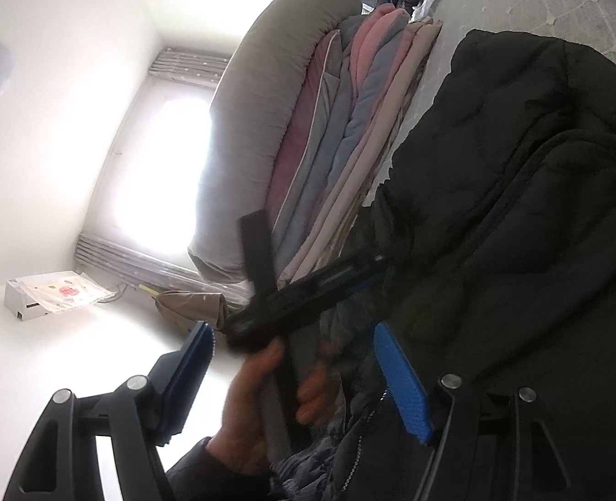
**Question:** Which is at a greater distance from the camera, the jacket at pixel (521,223) or point (357,119)? Answer in JSON.
**Answer:** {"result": "point (357,119)"}

**Question:** How far off is point (263,412) from whoever took this picture, in cm? Answer in JSON.
**Answer:** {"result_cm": 17.9}

**Question:** More than 100 centimeters between the camera and point (149,142)? Answer in JSON.
**Answer:** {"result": true}

**Question:** Is the distance from the camera to point (451,39) smaller than the distance from the camera to point (321,212)? Answer in JSON.
**Answer:** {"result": true}

**Question:** How far into the scene is point (167,400), counting from the camera, in cm? Answer in JSON.
**Answer:** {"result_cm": 6.9}

**Question:** Point (400,34): more than 70 centimeters from the lens or not? Answer in JSON.
**Answer:** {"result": false}

**Question:** what's the real distance the jacket at pixel (521,223) to point (451,39)
[cm] Answer in JSON.
**Answer:** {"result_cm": 41.0}

